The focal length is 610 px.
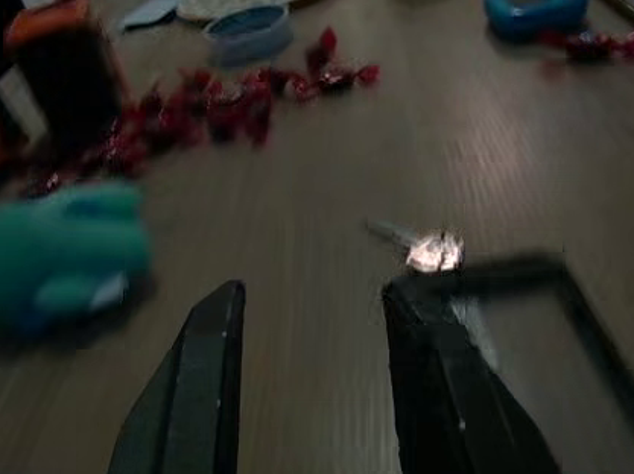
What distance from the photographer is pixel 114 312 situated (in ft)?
0.924

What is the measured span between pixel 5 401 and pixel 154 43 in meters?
0.443

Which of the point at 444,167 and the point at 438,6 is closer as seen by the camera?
the point at 444,167

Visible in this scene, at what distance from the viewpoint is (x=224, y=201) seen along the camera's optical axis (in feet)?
1.129

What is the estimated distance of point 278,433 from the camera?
0.685 ft

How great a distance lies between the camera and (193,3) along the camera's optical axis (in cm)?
65.9

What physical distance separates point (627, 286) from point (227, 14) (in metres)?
0.489

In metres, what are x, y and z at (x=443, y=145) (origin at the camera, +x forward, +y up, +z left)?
(0.339, 0.050, -0.068)

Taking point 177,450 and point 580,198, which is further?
point 580,198

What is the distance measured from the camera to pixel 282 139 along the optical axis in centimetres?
39.0

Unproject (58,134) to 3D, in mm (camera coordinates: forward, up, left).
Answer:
(437, 76, 192)

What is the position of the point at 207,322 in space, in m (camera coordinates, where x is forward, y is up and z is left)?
(0.089, -0.013, 0.016)

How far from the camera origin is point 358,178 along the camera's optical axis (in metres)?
0.334

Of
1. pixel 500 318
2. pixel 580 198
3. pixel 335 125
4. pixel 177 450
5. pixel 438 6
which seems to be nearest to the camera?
pixel 177 450

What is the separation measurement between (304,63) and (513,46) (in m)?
0.153

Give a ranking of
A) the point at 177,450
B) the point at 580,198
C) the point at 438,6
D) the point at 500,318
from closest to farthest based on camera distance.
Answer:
1. the point at 177,450
2. the point at 500,318
3. the point at 580,198
4. the point at 438,6

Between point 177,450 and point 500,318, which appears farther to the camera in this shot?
point 500,318

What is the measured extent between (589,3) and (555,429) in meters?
0.361

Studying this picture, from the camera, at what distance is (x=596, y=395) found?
198mm

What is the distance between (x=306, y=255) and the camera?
0.288m

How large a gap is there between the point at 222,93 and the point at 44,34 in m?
0.128

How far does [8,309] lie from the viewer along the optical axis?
0.880 feet

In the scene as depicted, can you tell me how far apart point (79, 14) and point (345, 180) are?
0.768 ft
